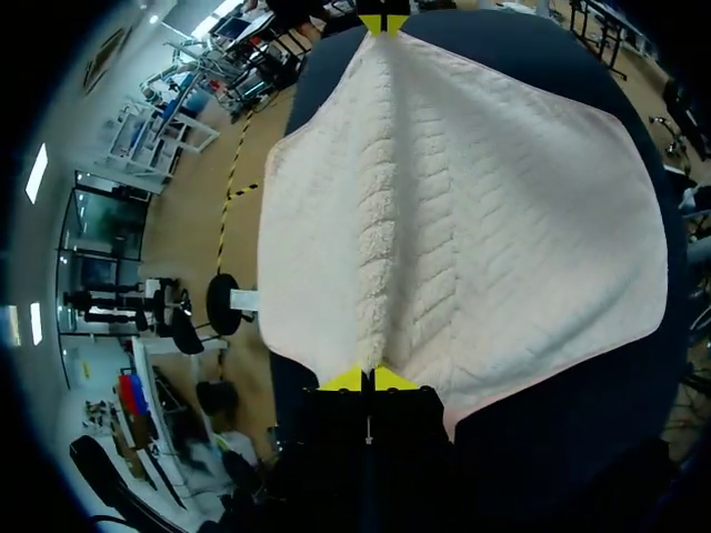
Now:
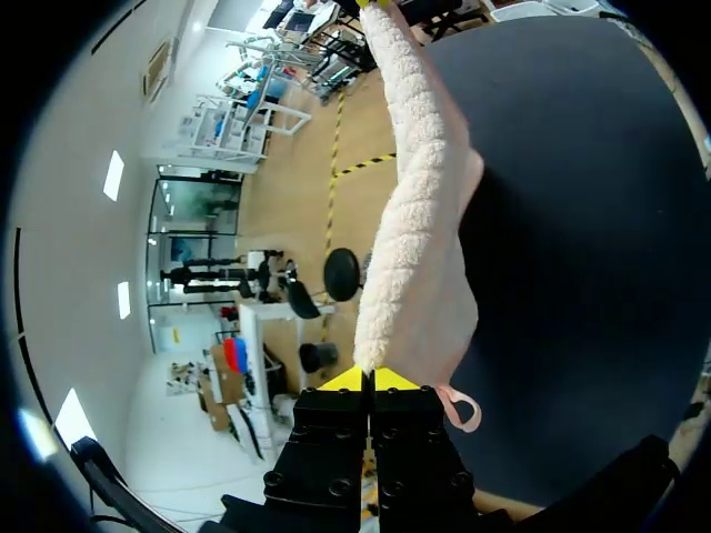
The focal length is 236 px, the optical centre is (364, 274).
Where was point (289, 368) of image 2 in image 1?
[195, 409]
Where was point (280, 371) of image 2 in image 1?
[187, 412]
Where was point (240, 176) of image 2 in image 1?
[148, 195]
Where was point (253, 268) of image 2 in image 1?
[150, 297]
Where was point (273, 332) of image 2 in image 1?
[176, 369]
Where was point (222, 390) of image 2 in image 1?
[132, 433]
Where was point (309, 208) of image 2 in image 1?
[204, 232]
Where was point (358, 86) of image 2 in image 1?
[268, 103]
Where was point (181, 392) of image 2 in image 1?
[97, 434]
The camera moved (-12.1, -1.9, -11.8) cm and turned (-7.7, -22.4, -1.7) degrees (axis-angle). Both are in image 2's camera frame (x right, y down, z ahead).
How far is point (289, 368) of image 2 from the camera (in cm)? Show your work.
Match in image 1: (195, 409)
Lens distortion: too large to triangulate
Depth by eye ≈ 245.5 cm
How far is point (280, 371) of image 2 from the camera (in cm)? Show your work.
Match in image 1: (187, 412)
Lens distortion: too large to triangulate
Depth by eye ≈ 250.2 cm
